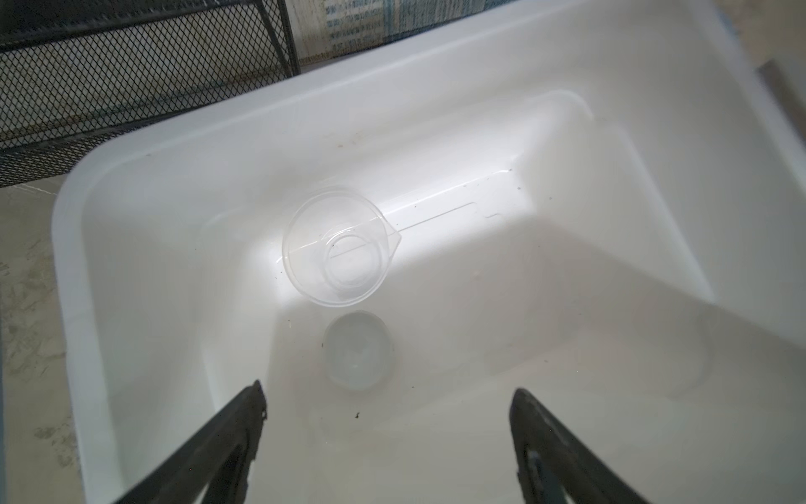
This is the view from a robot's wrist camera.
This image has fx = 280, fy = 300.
To tow the large white plastic box at pixel (174, 144) closer to the centre of the photo, which side of it should the rope be tied to, left or right? right
Suppose a robot drags the large white plastic box at pixel (174, 144) a little to the left. Relative to the image, is that toward the centre or away from the centre? away from the centre
